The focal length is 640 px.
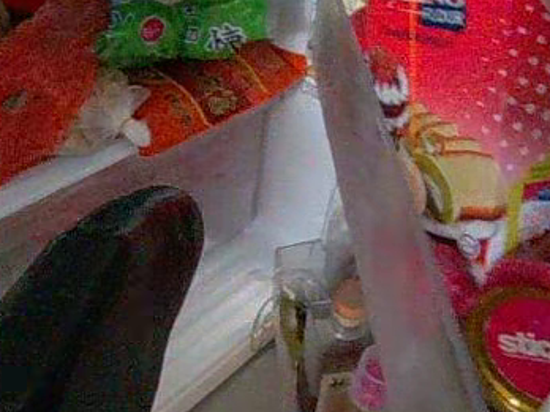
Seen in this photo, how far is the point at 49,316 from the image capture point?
69mm

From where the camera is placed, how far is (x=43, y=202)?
58.6 centimetres

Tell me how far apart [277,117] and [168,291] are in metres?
0.698

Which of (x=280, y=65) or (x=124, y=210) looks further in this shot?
(x=280, y=65)

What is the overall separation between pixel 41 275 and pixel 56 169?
517mm

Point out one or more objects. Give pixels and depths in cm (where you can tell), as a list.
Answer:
- red carton [482,56]: 29.6 cm
- red jar lid [520,346]

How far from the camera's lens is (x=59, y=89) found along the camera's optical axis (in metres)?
0.534

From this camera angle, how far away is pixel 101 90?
1.847ft

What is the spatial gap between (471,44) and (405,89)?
0.139 feet

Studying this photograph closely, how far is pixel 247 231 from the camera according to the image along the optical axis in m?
0.916

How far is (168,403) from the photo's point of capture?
772mm

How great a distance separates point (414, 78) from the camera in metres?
0.321

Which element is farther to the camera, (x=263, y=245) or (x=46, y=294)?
(x=263, y=245)

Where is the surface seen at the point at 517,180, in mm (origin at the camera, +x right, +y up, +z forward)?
(118, 12, 302)

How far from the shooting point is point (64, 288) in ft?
0.236

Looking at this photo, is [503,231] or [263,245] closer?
[503,231]

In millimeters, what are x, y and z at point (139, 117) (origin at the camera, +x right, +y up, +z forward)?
(-122, 81, 589)

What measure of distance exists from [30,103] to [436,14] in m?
0.352
